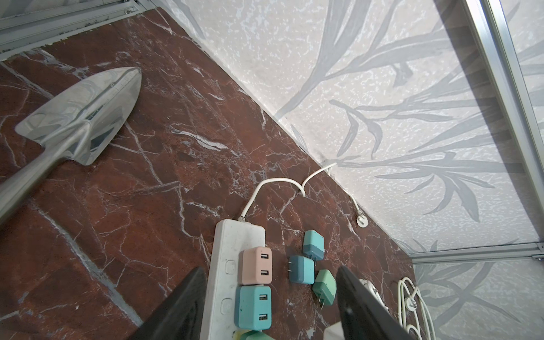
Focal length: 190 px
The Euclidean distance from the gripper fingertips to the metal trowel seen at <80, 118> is 28.1 cm.
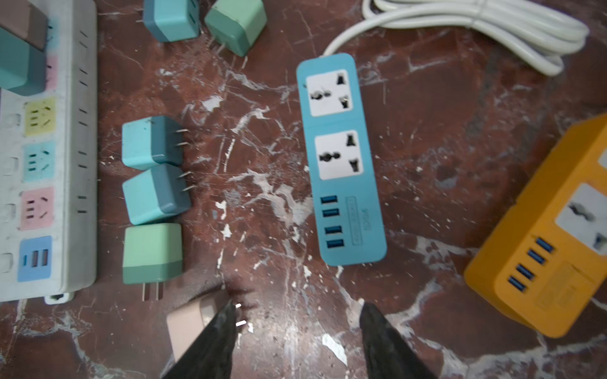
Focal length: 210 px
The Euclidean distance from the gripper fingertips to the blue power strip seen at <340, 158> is 11.1 cm.
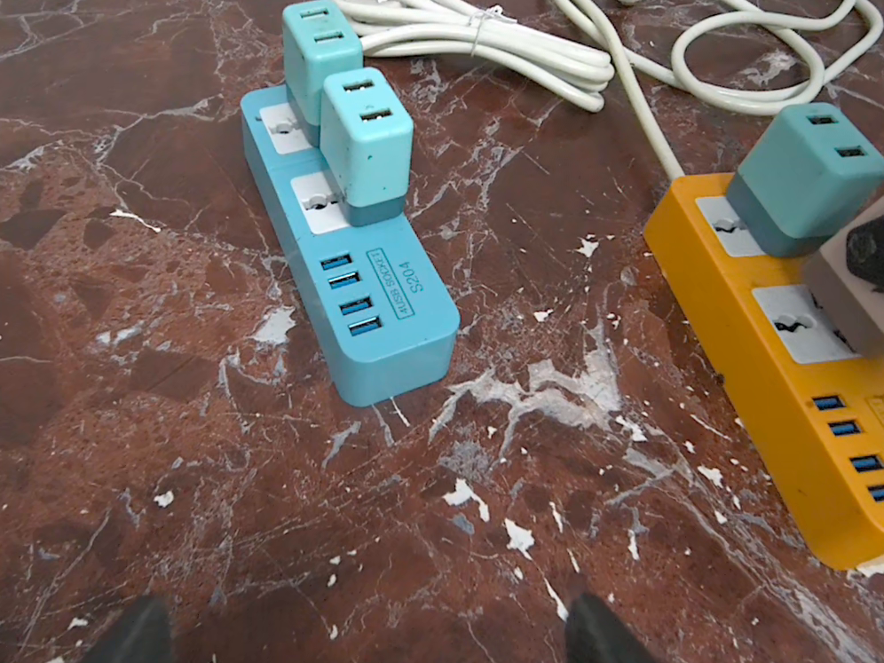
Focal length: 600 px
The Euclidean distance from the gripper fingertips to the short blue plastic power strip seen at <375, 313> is 14.1 cm.
